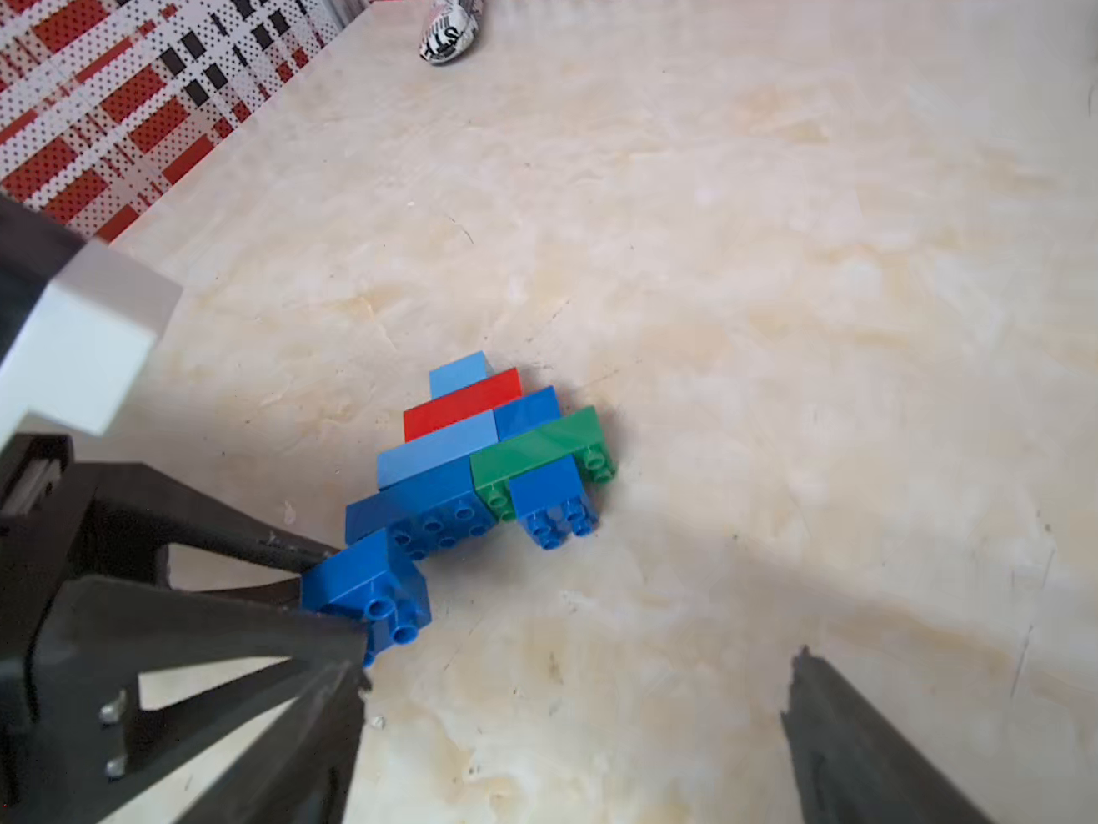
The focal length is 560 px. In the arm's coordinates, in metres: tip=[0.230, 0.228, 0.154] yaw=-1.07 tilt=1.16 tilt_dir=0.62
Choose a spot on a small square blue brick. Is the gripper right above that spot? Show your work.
Small square blue brick: at (458, 374)
Spot straight below the gripper: (675, 797)
Gap right in the image ≈ -0.093 m
Gap up in the image ≈ 0.176 m
Image right, in the arm's axes = (cos(yaw), sin(yaw)) = (cos(-1.07), sin(-1.07)) = (0.480, -0.877)
Image up, in the arm's axes = (-sin(yaw), cos(yaw)) = (0.877, 0.480)
Move = gap right * image right + gap up * image up = -0.093 * (0.480, -0.877) + 0.176 * (0.877, 0.480) = (0.110, 0.166) m
New position = tip + move = (0.230, 0.228) + (0.110, 0.166) = (0.340, 0.394) m
Length of the move = sqrt(0.110^2 + 0.166^2) = 0.199 m
Lined up (within 0.02 m)? 0.199 >= 0.02, so no
